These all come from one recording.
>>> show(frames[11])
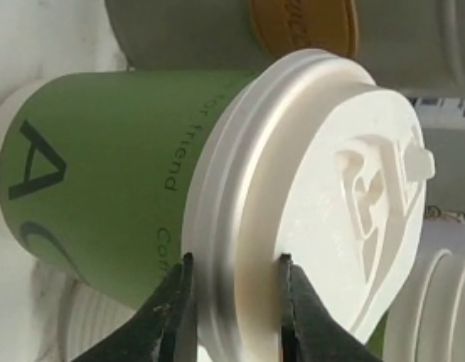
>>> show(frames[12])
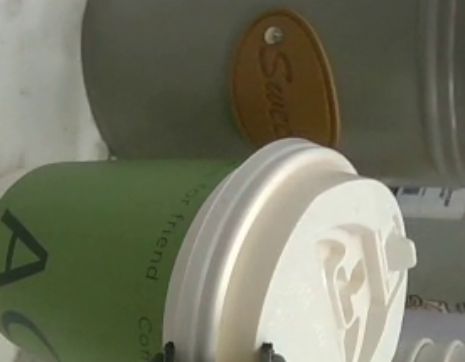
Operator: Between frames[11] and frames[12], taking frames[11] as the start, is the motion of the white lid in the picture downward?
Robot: yes
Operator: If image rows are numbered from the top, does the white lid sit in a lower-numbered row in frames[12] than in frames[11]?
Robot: no
